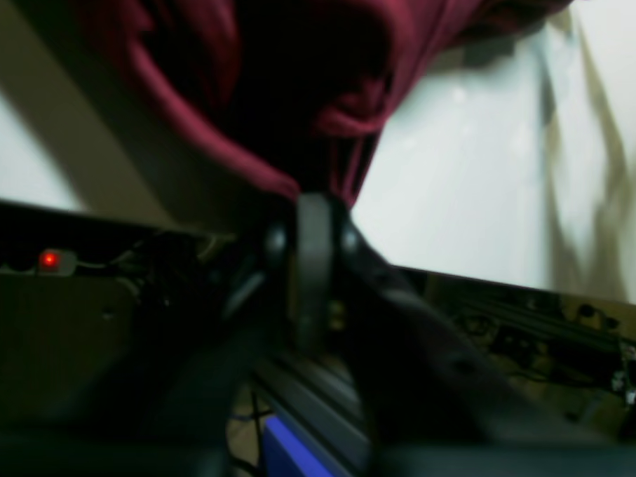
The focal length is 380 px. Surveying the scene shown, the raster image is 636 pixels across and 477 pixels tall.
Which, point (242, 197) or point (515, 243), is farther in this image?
point (515, 243)

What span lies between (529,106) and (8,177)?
22.3 cm

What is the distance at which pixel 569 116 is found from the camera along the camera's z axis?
230 millimetres

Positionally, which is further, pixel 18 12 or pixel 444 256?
pixel 444 256

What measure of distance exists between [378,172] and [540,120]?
0.122m

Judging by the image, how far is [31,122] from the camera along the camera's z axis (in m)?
0.079

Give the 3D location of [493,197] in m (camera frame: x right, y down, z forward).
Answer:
(0.087, -0.020, 0.194)

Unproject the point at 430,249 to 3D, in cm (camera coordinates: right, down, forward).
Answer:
(4.9, 0.5, 17.0)

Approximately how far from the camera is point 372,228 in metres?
0.148

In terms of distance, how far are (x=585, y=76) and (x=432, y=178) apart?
5.82 inches

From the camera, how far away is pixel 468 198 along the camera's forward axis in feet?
0.601

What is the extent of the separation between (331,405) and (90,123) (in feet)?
0.911

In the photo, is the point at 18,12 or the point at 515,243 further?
the point at 515,243

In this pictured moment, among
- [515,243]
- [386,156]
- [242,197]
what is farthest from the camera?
[515,243]

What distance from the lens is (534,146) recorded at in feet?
0.695

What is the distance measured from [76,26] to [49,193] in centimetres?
3.8

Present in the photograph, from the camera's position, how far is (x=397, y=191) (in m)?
0.155

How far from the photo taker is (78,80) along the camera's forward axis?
84 mm

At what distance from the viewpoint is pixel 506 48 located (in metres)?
0.187

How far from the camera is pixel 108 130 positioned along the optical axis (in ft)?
0.291

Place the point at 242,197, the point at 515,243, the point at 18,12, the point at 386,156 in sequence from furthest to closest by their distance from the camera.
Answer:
1. the point at 515,243
2. the point at 386,156
3. the point at 242,197
4. the point at 18,12

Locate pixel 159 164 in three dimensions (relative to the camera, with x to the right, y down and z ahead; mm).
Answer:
(-41, -19, 97)
